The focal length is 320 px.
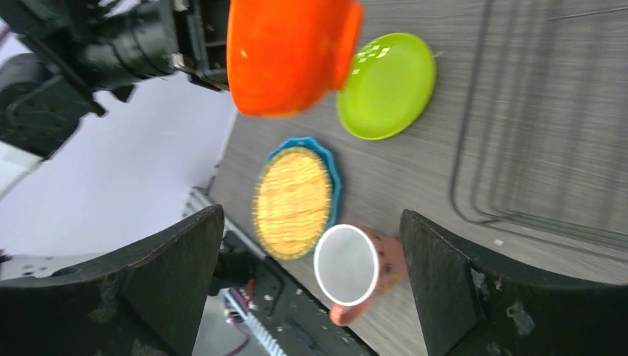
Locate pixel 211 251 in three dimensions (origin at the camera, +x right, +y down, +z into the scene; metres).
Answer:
(-0.045, 0.031, 0.137)

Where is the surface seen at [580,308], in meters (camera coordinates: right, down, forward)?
(0.041, 0.020, 0.049)

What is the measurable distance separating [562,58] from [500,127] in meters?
0.083

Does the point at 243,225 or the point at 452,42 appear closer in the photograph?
the point at 452,42

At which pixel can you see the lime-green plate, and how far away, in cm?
(384, 84), 45.2 cm

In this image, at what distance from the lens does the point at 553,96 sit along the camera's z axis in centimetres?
31.5

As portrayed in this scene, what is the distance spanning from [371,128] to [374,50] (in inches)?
4.61

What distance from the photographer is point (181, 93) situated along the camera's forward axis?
70.9cm

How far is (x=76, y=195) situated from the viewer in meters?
0.647

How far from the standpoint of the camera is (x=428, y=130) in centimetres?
40.0

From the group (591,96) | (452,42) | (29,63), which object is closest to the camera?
(29,63)

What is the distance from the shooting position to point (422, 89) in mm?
406

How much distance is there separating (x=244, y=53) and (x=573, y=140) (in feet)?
1.025

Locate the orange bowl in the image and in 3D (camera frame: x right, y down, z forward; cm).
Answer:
(285, 52), at (-1.5, -6.5, 16.3)

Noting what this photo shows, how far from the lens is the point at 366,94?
1.544ft

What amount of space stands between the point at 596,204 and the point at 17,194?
85.2 centimetres

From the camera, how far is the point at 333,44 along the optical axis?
0.174m

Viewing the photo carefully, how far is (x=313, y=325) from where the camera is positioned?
47.3 cm

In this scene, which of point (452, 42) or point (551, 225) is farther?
point (452, 42)
